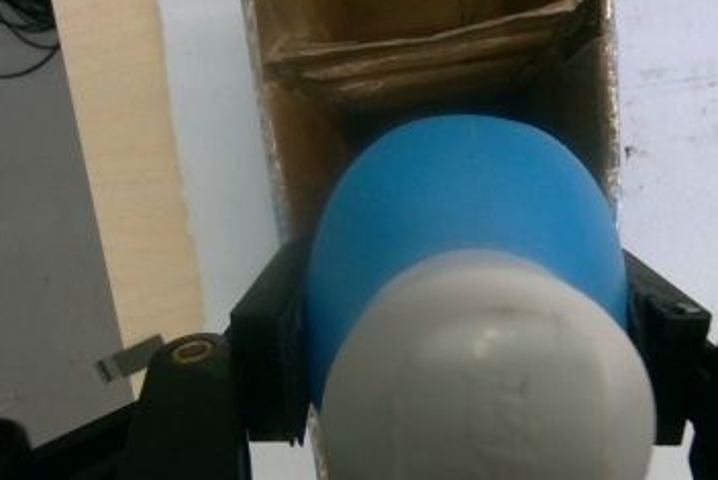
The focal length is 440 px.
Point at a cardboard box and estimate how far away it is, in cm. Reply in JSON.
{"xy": [372, 64], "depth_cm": 16.1}
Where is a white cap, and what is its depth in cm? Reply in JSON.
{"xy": [488, 385], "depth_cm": 5.4}
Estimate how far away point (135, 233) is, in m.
0.340
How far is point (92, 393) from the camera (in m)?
1.097
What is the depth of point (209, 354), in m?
0.071
